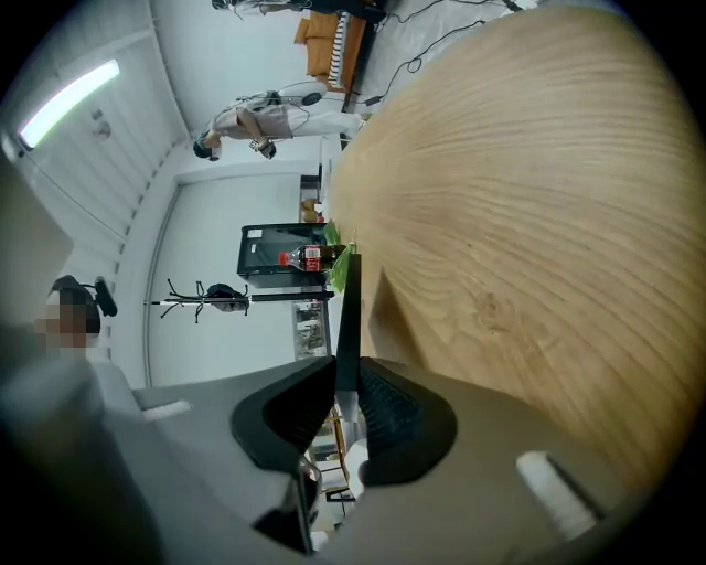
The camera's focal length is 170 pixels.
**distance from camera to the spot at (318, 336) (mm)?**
1709 mm

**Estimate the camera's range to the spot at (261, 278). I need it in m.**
1.145 m

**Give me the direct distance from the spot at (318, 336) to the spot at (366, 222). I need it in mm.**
1654 mm

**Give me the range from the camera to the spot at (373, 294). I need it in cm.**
24.2 cm

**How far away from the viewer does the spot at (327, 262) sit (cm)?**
37.5 cm

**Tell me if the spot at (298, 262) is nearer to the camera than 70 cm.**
Yes

